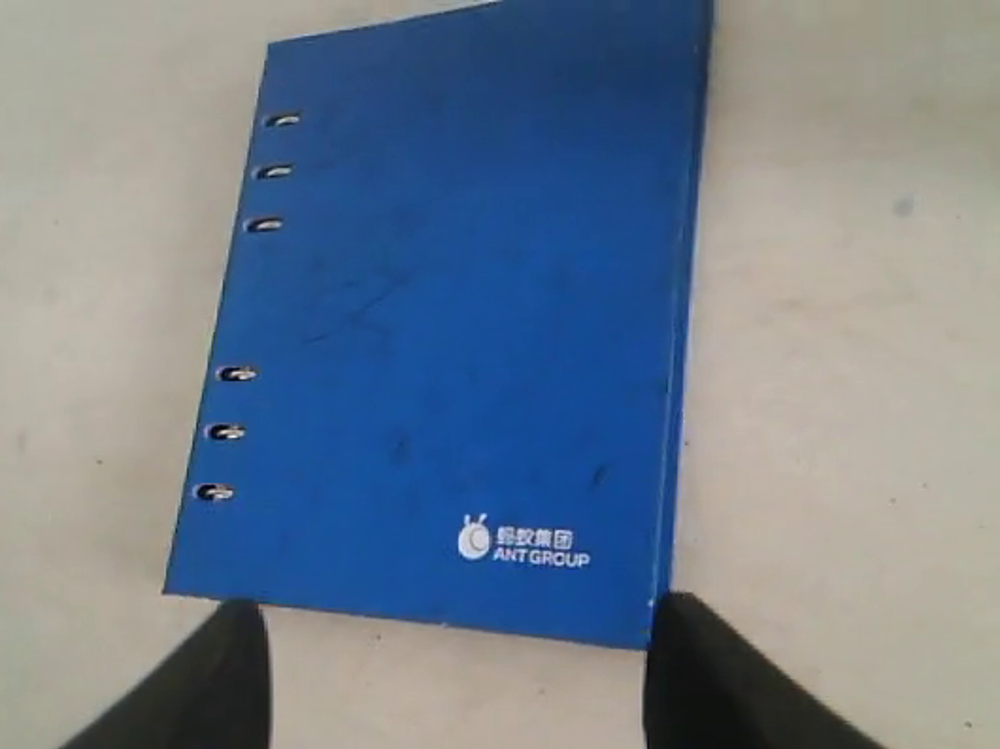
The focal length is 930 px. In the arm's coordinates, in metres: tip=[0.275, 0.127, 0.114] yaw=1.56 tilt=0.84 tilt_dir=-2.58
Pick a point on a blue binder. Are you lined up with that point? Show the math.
Blue binder: pixel (459, 321)
Spot straight below the gripper: (711, 693)
Offset right in the picture: about -0.058 m
Offset up in the picture: about 0.099 m
Picture right, in the arm's axes = (cos(yaw), sin(yaw)) = (cos(1.56), sin(1.56)) = (0.011, 1.000)
Picture up, in the arm's axes = (-sin(yaw), cos(yaw)) = (-1.000, 0.011)
Move = offset right * picture right + offset up * picture up = -0.058 * (0.011, 1.000) + 0.099 * (-1.000, 0.011) = (-0.100, -0.057) m
Target = tip + move = (0.275, 0.127) + (-0.100, -0.057) = (0.175, 0.070) m
Distance to move = sqrt((-0.100)^2 + (-0.057)^2) = 0.115 m
Lined up (within 0.02 m)? 0.115 >= 0.02, so no
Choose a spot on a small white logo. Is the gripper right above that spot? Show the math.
Small white logo: pixel (525, 544)
Spot straight below the gripper: (711, 693)
Offset right in the picture: about -0.038 m
Offset up in the picture: about 0.036 m
Picture right, in the arm's axes = (cos(yaw), sin(yaw)) = (cos(1.56), sin(1.56)) = (0.011, 1.000)
Picture up, in the arm's axes = (-sin(yaw), cos(yaw)) = (-1.000, 0.011)
Move = offset right * picture right + offset up * picture up = -0.038 * (0.011, 1.000) + 0.036 * (-1.000, 0.011) = (-0.036, -0.038) m
Target = tip + move = (0.275, 0.127) + (-0.036, -0.038) = (0.239, 0.089) m
Distance to move = sqrt((-0.036)^2 + (-0.038)^2) = 0.052 m
Lined up (within 0.02 m)? 0.052 >= 0.02, so no
